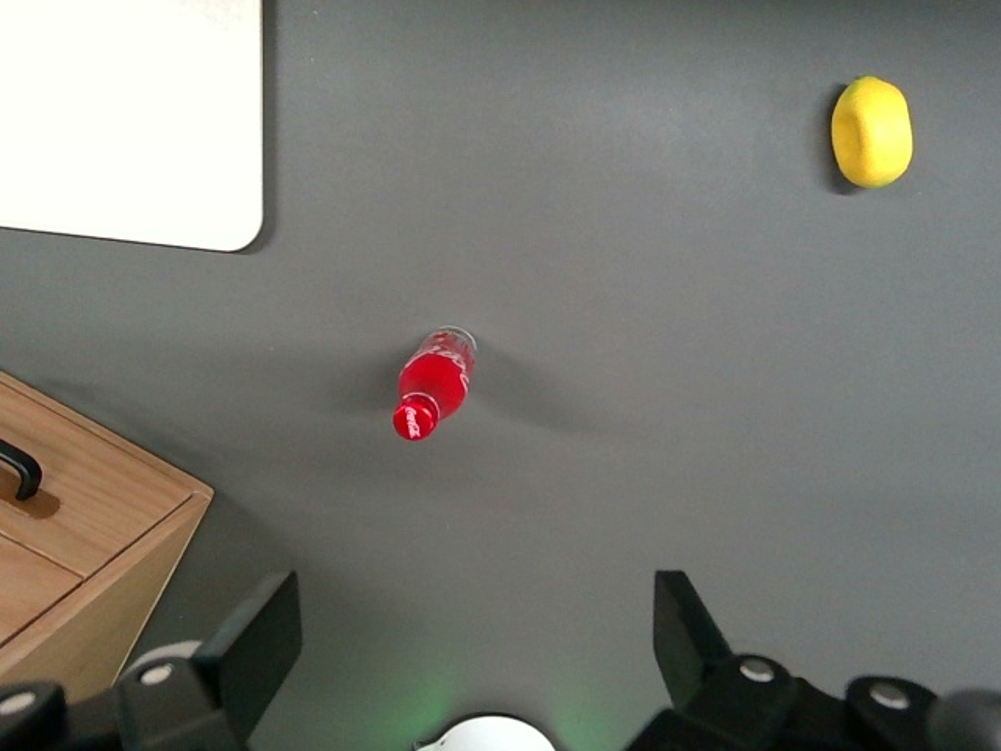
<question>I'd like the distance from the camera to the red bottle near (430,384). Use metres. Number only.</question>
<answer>0.429</answer>
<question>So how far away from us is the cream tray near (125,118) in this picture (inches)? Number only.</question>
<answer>20.6</answer>
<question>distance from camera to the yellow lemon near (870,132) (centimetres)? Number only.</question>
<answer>47.1</answer>
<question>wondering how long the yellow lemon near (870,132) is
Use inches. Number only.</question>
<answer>3.5</answer>
